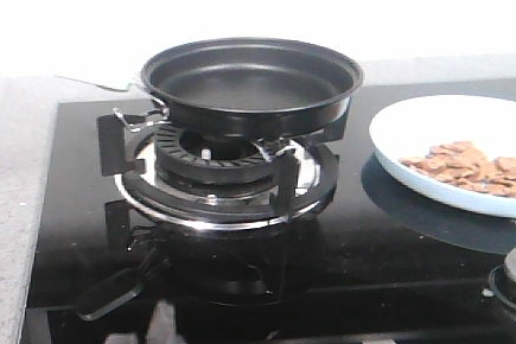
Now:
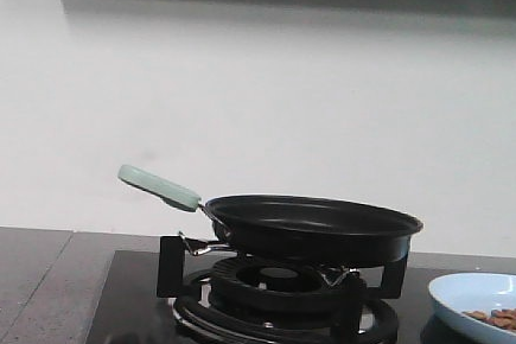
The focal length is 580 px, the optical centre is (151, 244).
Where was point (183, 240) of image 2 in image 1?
[120, 118]
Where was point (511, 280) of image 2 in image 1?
[452, 103]
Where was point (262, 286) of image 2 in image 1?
[205, 154]
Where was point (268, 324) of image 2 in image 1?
[211, 196]
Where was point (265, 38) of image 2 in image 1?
out of view
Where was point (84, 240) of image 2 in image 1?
[25, 89]
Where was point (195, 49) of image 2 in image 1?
out of view
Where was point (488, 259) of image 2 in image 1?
[441, 61]
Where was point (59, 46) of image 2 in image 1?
out of view
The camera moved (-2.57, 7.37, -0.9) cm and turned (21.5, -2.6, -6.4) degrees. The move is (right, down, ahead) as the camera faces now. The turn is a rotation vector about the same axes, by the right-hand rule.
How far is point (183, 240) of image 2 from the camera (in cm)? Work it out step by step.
Match in image 1: (120, 118)
Lens distortion: small
Without the rotation = (120, 118) rotated by (-21.5, 2.6, 6.4) degrees = (149, 337)
Shift in y = 337 − 240 = 97 px
Pixels from centre = 337 − 244 = 93 px
Depth = (focal length × move down − pixels from centre × move ahead) / shift = (580 × 7.37 − 93 × (-0.9)) / 97 = (4274.6 − (-83.7)) / 97 = 4358.3 / 97 = 44.9 cm
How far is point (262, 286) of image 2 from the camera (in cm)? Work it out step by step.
Match in image 1: (205, 154)
Lens distortion: small
Without the rotation = (205, 154) rotated by (-21.5, 2.6, 6.4) degrees = (230, 383)
Shift in y = 383 − 286 = 97 px
Pixels from centre = 383 − 244 = 139 px
Depth = (focal length × move down − pixels from centre × move ahead) / shift = (580 × 7.37 − 139 × (-0.9)) / 97 = (4274.6 − (-125.1)) / 97 = 4399.7 / 97 = 45.4 cm
